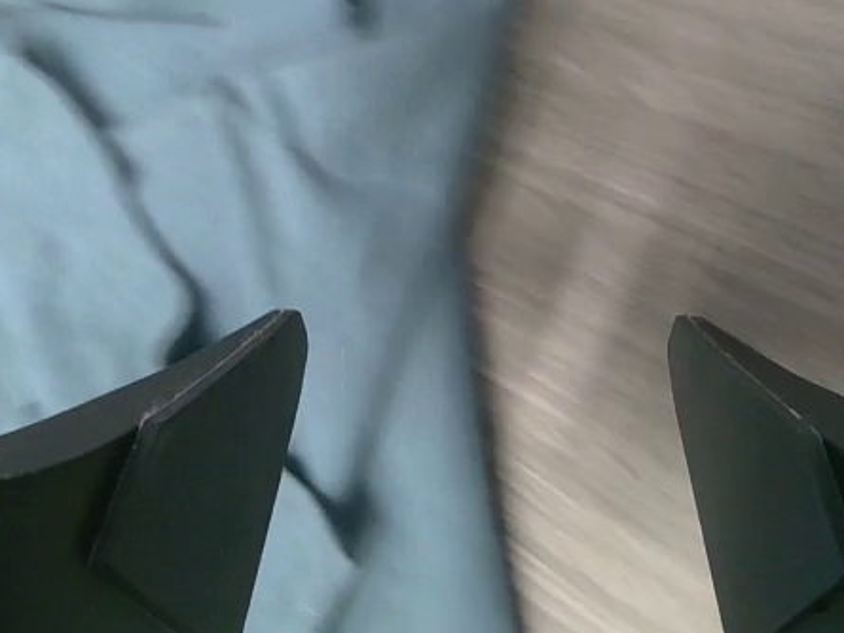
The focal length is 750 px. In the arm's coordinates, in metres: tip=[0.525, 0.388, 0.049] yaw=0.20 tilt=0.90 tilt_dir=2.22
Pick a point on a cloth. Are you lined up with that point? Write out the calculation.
Cloth: at (192, 141)
Spot straight below the gripper: (528, 308)
Offset right in the image ≈ -0.107 m
Offset up in the image ≈ 0.038 m
Image right, in the arm's axes = (cos(yaw), sin(yaw)) = (cos(0.20), sin(0.20)) = (0.980, 0.199)
Image up, in the arm's axes = (-sin(yaw), cos(yaw)) = (-0.199, 0.980)
Move = offset right × image right + offset up × image up = -0.107 × (0.980, 0.199) + 0.038 × (-0.199, 0.980) = (-0.112, 0.016) m
Target = tip + move = (0.525, 0.388) + (-0.112, 0.016) = (0.413, 0.404) m
Length of the move = √((-0.112)² + 0.016²) = 0.113 m
Lined up (within 0.02 m)? 0.113 ≥ 0.02, so no
